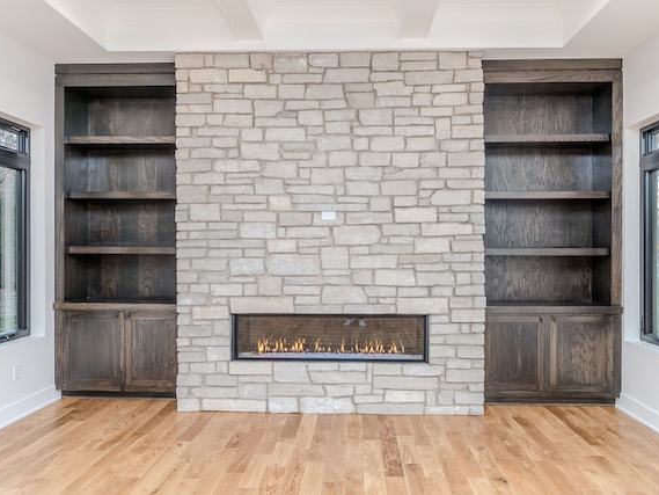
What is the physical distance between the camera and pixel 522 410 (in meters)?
4.32

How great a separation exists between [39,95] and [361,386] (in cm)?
354

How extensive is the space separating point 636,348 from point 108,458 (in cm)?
391

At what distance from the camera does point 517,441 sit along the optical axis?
11.9ft

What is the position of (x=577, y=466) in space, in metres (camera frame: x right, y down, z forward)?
(1.49, 1.31, 3.20)

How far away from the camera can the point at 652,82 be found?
13.0ft

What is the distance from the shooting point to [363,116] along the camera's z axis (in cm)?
428

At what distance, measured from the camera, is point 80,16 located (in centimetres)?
392

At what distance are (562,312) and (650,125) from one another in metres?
1.61

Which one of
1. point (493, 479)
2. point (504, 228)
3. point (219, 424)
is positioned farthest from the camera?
point (504, 228)

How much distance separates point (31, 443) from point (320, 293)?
223 cm

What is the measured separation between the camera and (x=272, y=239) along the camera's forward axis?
14.2 feet

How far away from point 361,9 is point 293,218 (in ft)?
5.60

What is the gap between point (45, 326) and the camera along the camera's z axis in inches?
179

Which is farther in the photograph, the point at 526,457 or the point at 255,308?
the point at 255,308

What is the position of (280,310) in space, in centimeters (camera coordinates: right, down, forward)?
(-39, 50, 432)

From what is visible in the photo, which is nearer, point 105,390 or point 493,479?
point 493,479

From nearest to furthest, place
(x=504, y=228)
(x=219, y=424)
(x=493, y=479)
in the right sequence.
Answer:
(x=493, y=479) < (x=219, y=424) < (x=504, y=228)

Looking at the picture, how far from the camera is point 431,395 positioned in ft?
13.9

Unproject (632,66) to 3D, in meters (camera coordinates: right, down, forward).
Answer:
(2.43, -1.45, 4.27)

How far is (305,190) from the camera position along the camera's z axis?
4298mm

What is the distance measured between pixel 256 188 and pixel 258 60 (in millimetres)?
1019

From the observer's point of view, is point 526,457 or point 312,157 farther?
point 312,157
